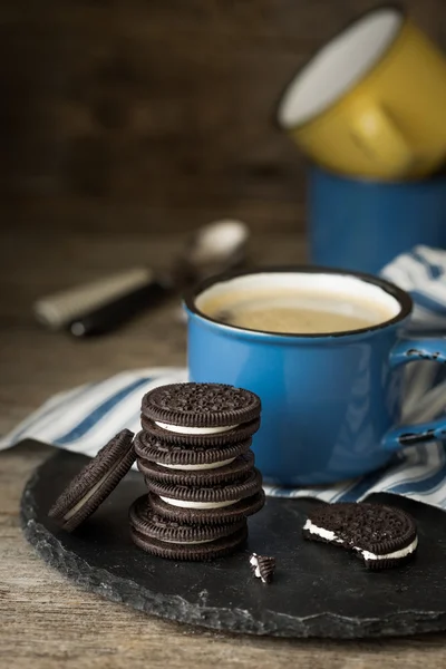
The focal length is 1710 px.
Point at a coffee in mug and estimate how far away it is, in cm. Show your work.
Pixel: (291, 306)
Endpoints: (197, 301), (394, 314)
Apparent span = sqrt((394 - 197)^2 + (314 - 301)^2) = 197 px
Physical span: about 8.3 cm
Distance from the camera = focal length * physical span / apparent span = 1710 * 8.3 / 197 = 72.0 cm
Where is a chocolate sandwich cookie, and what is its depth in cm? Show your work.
Pixel: (186, 453)
Endpoints: (135, 449), (246, 452)
Apparent span = sqrt((246 - 135)^2 + (452 - 449)^2) = 111 px
Physical span: about 4.0 cm
Distance from the camera = focal length * physical span / apparent span = 1710 * 4.0 / 111 = 61.6 cm
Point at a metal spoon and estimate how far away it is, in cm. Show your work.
Pixel: (182, 273)
Endpoints: (75, 336), (246, 229)
Apparent span = sqrt((246 - 75)^2 + (336 - 229)^2) = 202 px
Physical span: about 11.7 cm
Distance from the camera = focal length * physical span / apparent span = 1710 * 11.7 / 202 = 99.0 cm
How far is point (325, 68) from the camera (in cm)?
94.2
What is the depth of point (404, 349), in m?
0.68
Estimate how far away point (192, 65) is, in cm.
111.9
